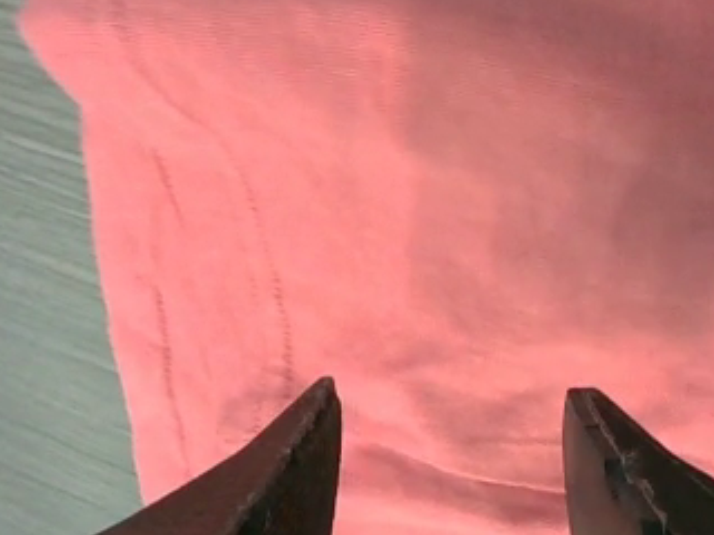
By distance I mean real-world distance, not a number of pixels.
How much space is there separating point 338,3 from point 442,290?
2.56 inches

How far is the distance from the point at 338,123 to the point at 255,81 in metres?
0.02

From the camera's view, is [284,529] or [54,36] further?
[54,36]

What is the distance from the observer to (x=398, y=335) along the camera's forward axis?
0.20 m

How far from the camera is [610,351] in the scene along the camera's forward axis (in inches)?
6.72

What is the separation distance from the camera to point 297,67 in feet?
0.52

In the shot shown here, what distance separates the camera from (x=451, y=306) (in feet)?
0.61

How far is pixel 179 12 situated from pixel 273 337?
8.7 cm

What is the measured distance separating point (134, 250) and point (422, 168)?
9.4cm

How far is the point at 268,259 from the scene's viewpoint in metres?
0.21

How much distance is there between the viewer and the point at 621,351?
16.9 cm

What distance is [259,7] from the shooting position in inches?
6.16

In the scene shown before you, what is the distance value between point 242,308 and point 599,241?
0.322ft

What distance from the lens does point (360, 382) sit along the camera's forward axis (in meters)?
0.21

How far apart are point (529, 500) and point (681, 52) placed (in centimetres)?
11.3

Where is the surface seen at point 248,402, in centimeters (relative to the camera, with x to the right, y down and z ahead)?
(-2.8, 3.6, 23.6)

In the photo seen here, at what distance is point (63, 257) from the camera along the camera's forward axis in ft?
0.82

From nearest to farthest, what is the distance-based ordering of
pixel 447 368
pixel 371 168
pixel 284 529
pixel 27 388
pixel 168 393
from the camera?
pixel 284 529, pixel 371 168, pixel 447 368, pixel 168 393, pixel 27 388

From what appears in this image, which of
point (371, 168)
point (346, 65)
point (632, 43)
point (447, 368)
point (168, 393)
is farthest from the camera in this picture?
point (168, 393)

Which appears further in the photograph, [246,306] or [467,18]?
[246,306]

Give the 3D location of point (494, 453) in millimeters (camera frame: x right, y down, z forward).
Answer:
(32, 43, 200)

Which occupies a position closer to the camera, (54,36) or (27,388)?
(54,36)

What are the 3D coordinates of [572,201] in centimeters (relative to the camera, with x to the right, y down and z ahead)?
(3.8, -1.2, 15.4)
